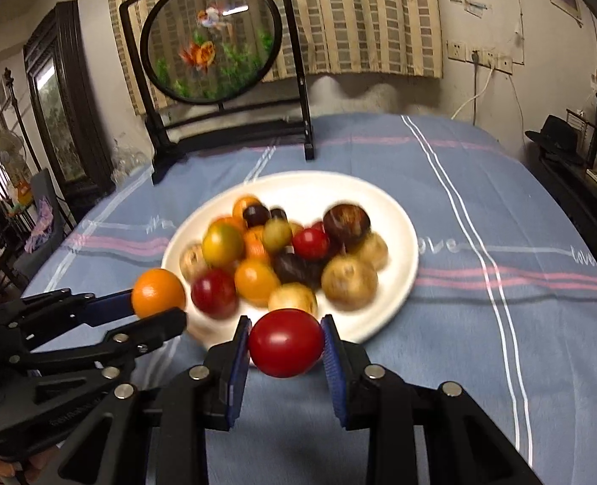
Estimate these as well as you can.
Q: Distance of the blue tablecloth at <504, 341> from the lens?
A: 158 millimeters
Q: How much depth separates point <138, 309> from point <152, 212>?
A: 264 millimeters
Q: From where this photo was taken, how far away is point <435, 203>?
A: 299 millimeters
Q: Depth comparison between point <370, 269> and point <143, 281>: which is farther?
A: point <370, 269>
